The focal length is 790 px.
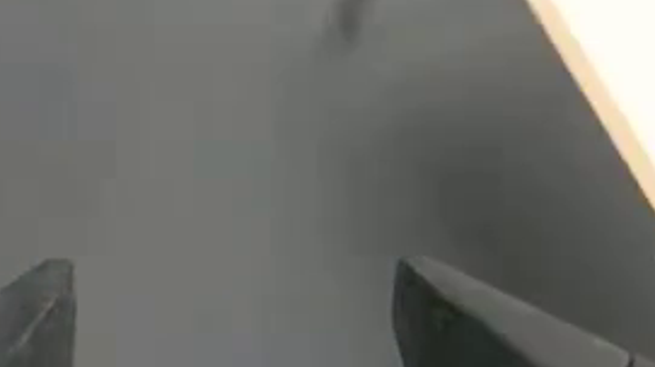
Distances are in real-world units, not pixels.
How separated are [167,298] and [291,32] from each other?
0.16m

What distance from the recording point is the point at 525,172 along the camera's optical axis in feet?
1.41

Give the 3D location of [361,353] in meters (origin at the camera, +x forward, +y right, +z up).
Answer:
(0.374, 0.013, -0.078)

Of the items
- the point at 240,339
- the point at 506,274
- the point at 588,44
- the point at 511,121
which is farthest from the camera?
the point at 511,121

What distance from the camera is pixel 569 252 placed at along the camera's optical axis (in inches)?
16.41

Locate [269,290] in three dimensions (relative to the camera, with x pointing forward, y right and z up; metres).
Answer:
(0.376, -0.029, -0.051)

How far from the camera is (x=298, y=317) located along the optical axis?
1.229 ft

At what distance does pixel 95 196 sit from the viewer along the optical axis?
374 millimetres

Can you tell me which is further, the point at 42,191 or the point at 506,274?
the point at 506,274

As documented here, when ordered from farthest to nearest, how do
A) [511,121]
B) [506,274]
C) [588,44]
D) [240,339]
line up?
[511,121], [506,274], [240,339], [588,44]

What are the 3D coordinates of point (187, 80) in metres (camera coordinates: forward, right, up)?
(0.409, -0.075, 0.055)

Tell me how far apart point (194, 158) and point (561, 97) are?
0.20 meters

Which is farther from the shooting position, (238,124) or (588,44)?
(238,124)

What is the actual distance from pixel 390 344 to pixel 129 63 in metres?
0.19

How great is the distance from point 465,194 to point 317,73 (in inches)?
3.85

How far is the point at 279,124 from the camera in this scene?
1.349ft

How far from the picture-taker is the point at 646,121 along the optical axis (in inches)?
10.60

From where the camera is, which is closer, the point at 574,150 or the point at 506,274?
the point at 506,274

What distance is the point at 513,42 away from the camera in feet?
1.51

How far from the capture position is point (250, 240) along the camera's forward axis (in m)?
0.38

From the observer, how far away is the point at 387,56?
44.0cm

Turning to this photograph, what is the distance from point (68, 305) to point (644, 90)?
22.6 centimetres
